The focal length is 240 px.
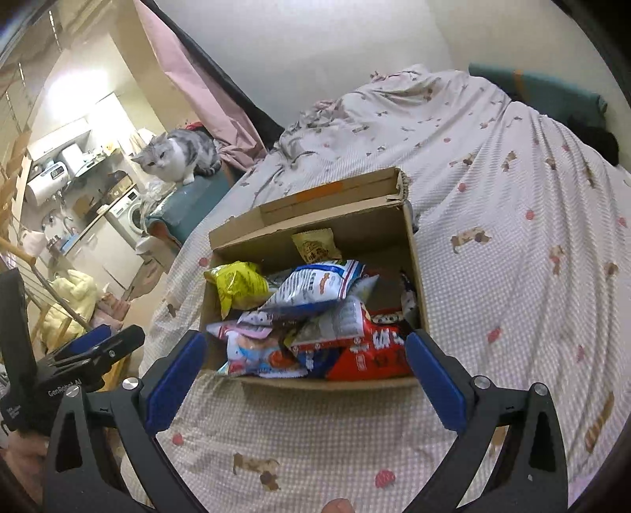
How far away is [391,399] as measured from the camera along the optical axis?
0.755ft

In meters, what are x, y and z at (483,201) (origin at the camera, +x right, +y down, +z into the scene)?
(0.323, -0.111, 0.344)

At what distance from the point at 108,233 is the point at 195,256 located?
7.654 feet

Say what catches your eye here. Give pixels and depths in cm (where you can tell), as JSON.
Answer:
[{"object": "open cardboard box", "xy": [411, 254]}, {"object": "yellow bag", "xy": [237, 286], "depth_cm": 29.2}]

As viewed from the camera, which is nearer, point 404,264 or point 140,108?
point 404,264

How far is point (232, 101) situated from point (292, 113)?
41.6cm

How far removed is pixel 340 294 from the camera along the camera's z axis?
0.715 ft

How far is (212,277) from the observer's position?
31.5cm

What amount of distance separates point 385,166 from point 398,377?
20.77 inches

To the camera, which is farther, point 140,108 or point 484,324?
point 140,108

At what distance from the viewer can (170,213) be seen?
0.547 m

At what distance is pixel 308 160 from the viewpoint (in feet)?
2.604

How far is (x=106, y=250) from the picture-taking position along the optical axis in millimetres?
1901

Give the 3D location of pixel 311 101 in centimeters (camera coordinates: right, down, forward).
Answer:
(3.7, -101.4, 129.4)

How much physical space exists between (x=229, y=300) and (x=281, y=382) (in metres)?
0.116

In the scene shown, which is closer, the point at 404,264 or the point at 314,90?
the point at 404,264

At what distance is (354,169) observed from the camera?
2.073 ft

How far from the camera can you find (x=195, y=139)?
25.26 inches
